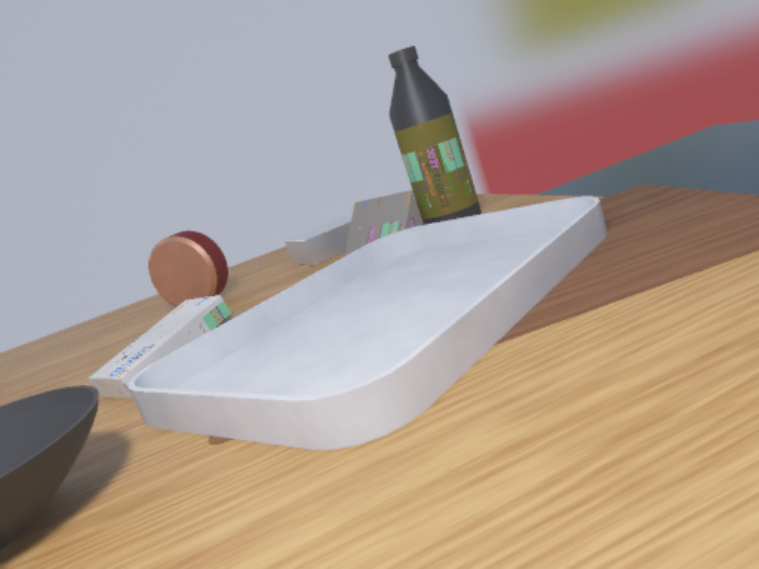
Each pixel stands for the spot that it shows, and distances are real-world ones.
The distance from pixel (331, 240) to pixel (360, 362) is 385 millimeters.
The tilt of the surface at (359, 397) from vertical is 1°.
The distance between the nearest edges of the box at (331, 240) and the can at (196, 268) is 82 millimeters.
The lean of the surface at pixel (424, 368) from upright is 0°.
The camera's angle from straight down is 76°.
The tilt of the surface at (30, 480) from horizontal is 50°.
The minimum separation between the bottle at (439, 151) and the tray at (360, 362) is 82 millimeters.
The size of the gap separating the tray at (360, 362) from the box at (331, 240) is 139 millimeters.
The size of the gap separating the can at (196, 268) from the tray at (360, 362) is 187 millimeters.
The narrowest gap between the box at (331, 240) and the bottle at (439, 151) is 73 millimeters.
